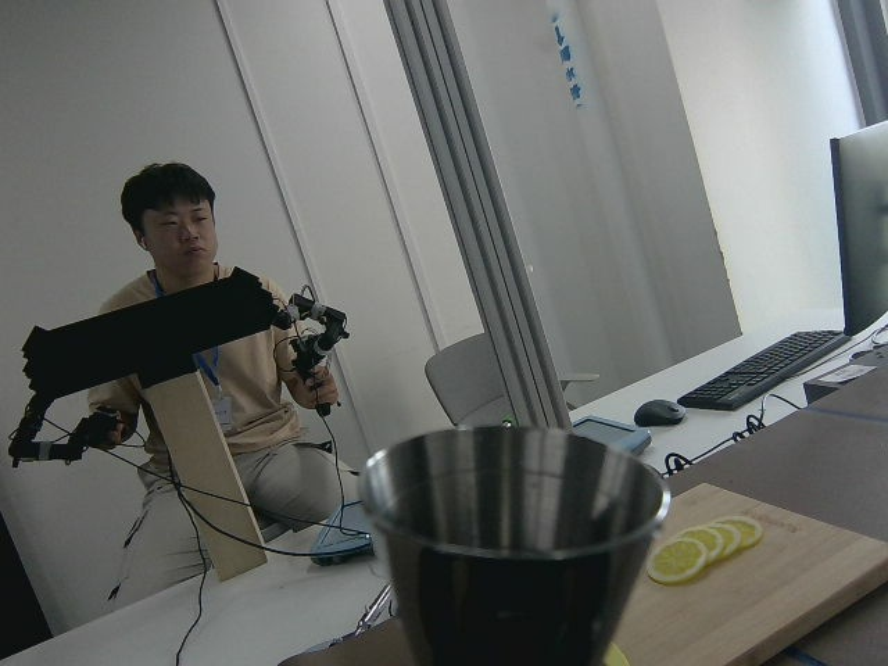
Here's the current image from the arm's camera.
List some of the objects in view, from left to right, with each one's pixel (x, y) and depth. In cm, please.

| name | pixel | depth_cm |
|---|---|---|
| black computer mouse | [654, 412] | 132.4 |
| lemon slice | [676, 561] | 60.3 |
| lemon slice | [712, 539] | 61.2 |
| lemon slice | [731, 537] | 61.1 |
| wooden cutting board | [745, 608] | 52.2 |
| black keyboard | [749, 379] | 135.2 |
| lemon slice | [749, 529] | 62.3 |
| computer monitor | [859, 160] | 101.8 |

